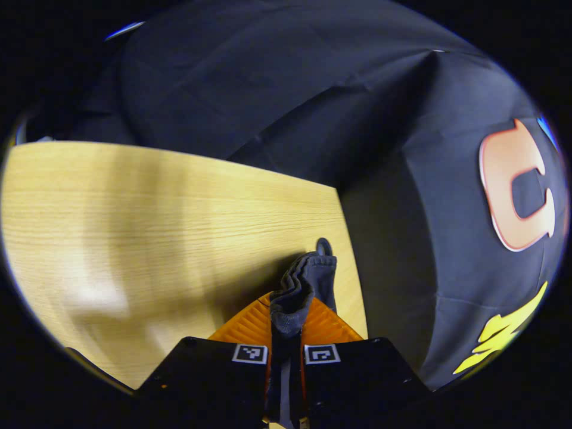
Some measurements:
What's the depth of the table at pixel 149,226 in this frame? [cm] No need to be exact. Number only.
11
How far back from the lens is the spot at pixel 386,132? [cm] No need to be exact. Number only.
31
Need the closer of the spot at pixel 204,175 and the spot at pixel 260,322 to the camera.
spot at pixel 260,322
How far off is the table at pixel 149,226 from the spot at pixel 388,233? [cm] No need to be exact. Number only.
37
Length of the straight line joining the spot at pixel 148,269 and the spot at pixel 215,165? [cm] No need to be exact. Number only.
12
